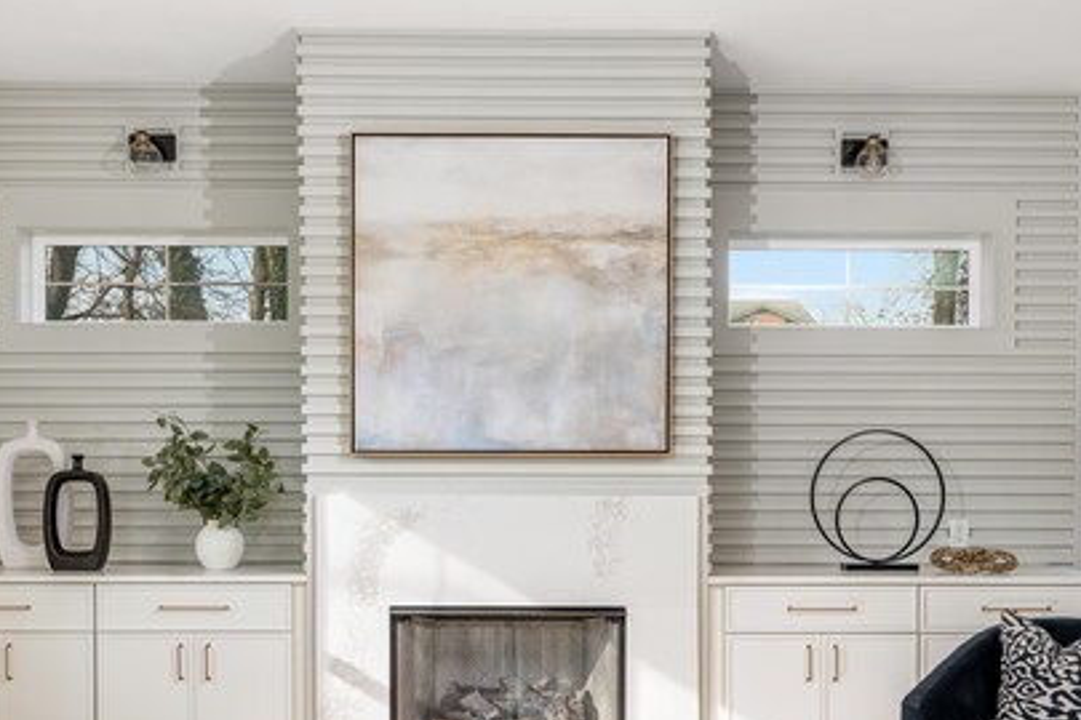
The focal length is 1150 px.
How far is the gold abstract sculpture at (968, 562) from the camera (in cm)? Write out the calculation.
Endpoints: (928, 560), (1019, 560)
Physical span ≈ 34.8 cm
Span in the image = 1019 − 928 = 91 px
Distance = focal length × physical span / span in the image = 1150 × 34.8 / 91 = 439.8 cm
